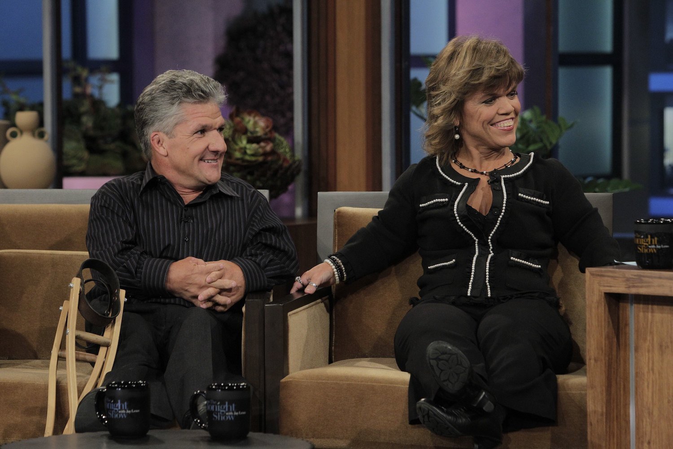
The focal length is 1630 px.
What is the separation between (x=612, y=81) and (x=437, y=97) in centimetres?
780

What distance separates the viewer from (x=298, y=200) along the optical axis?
30.6 feet

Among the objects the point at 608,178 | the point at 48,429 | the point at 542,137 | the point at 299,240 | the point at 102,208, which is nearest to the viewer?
the point at 48,429

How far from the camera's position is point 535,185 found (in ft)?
16.8

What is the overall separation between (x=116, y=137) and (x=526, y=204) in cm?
488

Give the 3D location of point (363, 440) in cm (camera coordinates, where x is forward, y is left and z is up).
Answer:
(447, -7, -59)

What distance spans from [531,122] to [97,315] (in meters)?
5.52

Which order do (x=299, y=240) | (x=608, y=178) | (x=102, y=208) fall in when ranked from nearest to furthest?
(x=102, y=208)
(x=299, y=240)
(x=608, y=178)

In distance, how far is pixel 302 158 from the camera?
31.0 ft

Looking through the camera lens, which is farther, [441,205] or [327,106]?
[327,106]

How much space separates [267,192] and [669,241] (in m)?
2.29

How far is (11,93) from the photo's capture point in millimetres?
9492

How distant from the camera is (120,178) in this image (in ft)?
17.8

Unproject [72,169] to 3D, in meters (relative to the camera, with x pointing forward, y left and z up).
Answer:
(9.20, 1.49, 0.31)

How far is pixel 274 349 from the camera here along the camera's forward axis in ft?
15.1

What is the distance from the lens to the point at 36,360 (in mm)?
5535

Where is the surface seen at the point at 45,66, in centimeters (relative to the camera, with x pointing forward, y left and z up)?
(887, 159, 86)

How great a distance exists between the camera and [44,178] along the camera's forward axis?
7.78 meters

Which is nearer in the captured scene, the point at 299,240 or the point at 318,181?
the point at 299,240

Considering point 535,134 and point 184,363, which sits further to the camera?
point 535,134

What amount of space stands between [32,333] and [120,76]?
4323 mm

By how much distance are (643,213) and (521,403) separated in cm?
920

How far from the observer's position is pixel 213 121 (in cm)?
526
